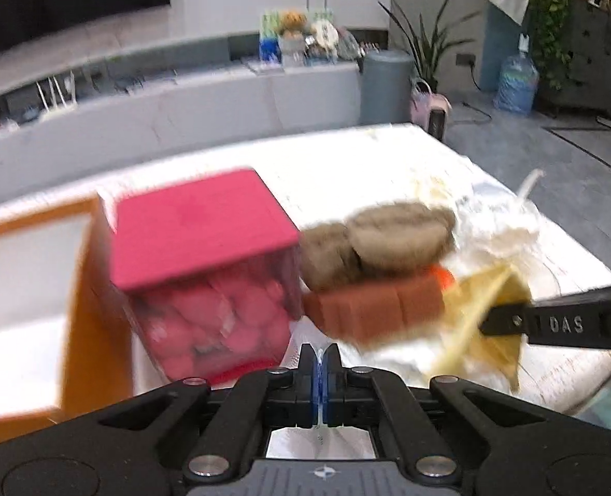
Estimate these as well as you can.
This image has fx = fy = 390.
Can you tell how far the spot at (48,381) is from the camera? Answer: 28.5 centimeters
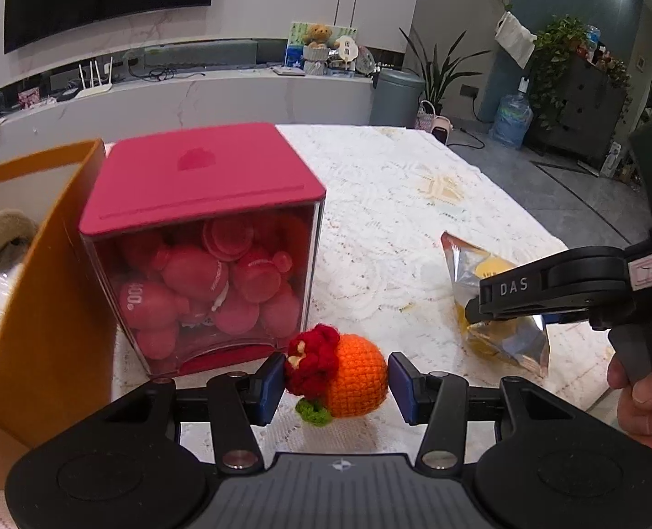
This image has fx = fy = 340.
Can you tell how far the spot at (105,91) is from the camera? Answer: 125.8 centimeters
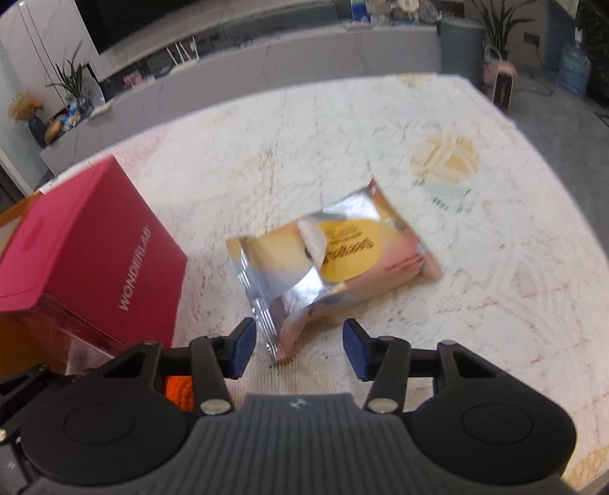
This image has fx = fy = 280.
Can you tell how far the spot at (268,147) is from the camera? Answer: 32.5 centimeters
